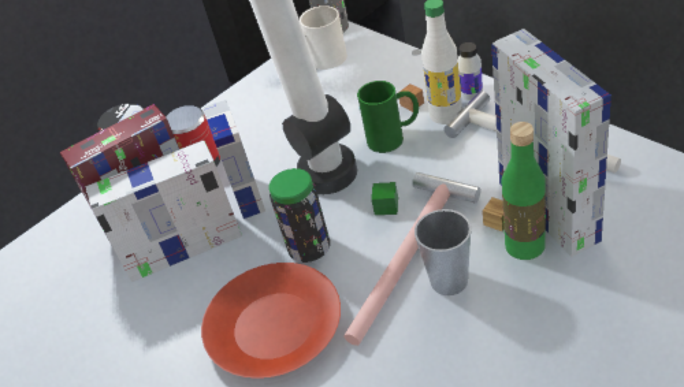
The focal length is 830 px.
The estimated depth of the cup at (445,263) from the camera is 3.8 feet.
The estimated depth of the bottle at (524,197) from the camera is 3.7 feet.
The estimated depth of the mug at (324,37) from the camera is 5.3 feet.
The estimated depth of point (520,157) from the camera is 3.6 feet.
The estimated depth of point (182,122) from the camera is 4.7 feet.
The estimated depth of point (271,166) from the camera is 4.9 feet.
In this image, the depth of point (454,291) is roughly 4.0 feet.
